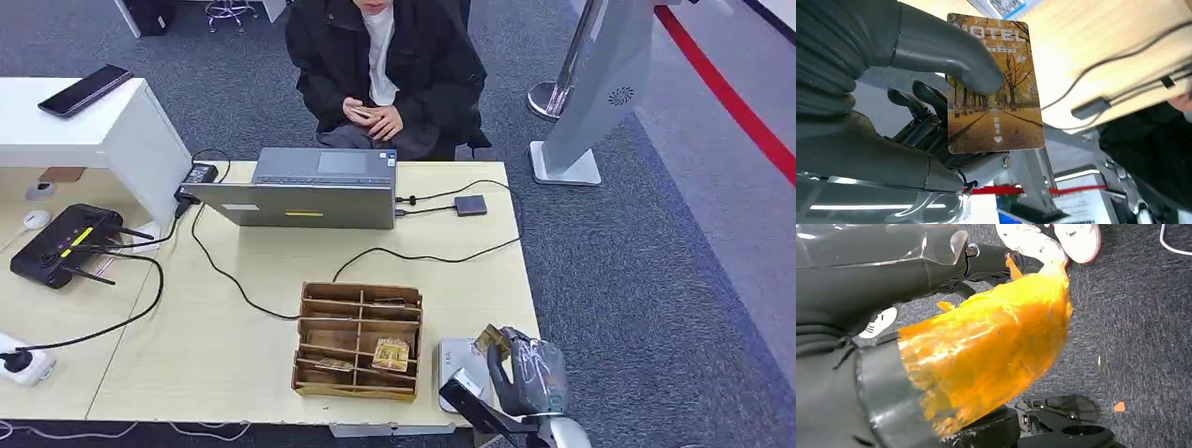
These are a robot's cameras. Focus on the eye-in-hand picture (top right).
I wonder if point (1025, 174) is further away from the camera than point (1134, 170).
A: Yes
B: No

A

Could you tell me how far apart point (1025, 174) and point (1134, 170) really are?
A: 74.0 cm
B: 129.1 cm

A

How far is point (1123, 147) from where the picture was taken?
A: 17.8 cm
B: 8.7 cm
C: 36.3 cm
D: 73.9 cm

D

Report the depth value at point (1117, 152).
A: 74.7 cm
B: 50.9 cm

A

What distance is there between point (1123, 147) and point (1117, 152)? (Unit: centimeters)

2.8 cm.

